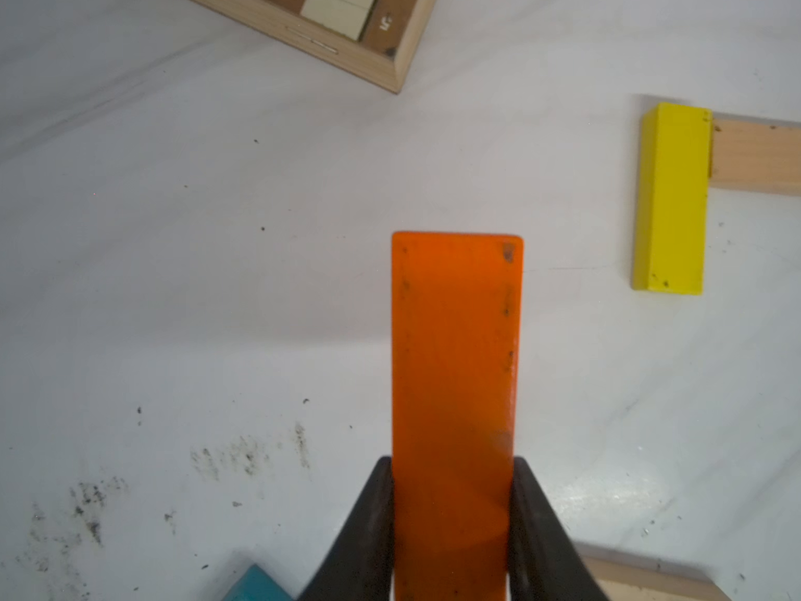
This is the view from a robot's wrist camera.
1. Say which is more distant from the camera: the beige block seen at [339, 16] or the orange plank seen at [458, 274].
The beige block.
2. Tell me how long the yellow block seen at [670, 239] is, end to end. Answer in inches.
~3.4 inches.
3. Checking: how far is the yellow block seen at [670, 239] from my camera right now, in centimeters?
~17.2 centimeters.
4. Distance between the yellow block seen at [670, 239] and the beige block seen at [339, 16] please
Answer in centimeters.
~17.9 centimeters.
